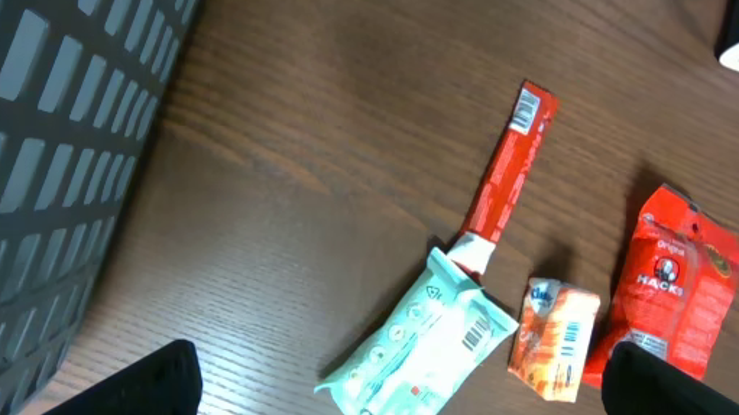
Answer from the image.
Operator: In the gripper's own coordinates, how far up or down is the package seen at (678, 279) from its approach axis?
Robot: Go 12.4 centimeters down.
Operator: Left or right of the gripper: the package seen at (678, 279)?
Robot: That's right.
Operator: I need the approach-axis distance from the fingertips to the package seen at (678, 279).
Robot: About 20.3 centimeters.
